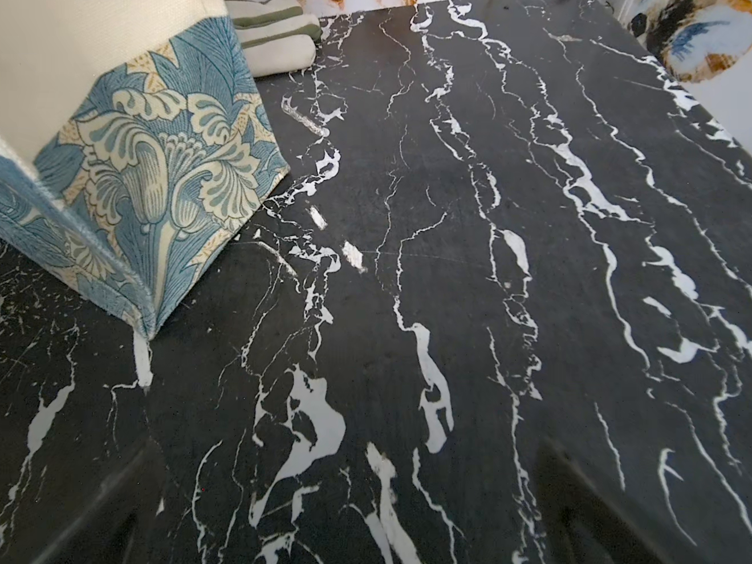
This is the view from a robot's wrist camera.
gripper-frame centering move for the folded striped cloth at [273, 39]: Left 0.07 m, then up 0.08 m.
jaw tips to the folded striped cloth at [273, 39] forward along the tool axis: 0.31 m.
